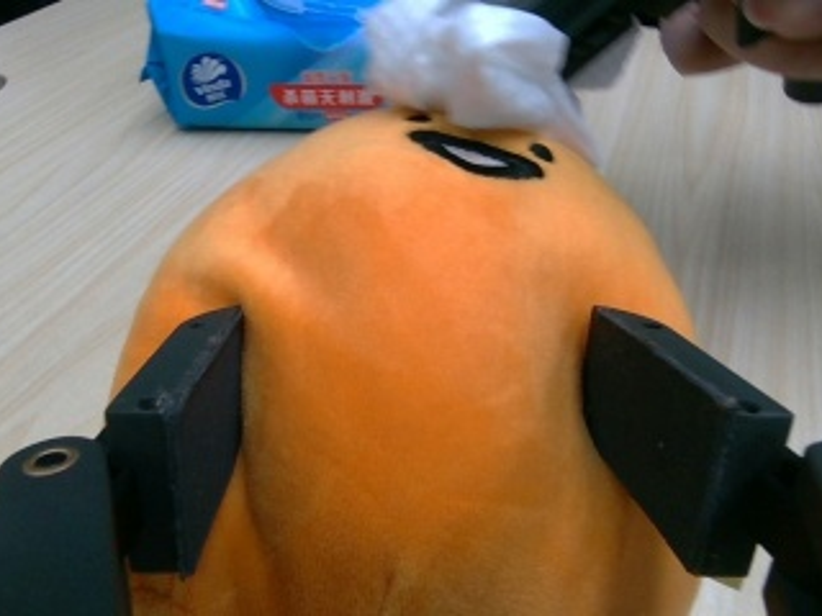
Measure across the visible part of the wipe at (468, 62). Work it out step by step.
Actual span ≈ 4.4 cm
Endpoints: (366, 35), (570, 89)
Span in pixels = √((570 − 366)² + (89 − 35)²) = 211 px
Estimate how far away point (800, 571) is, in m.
0.06
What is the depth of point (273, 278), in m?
0.09
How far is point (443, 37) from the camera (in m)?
0.11
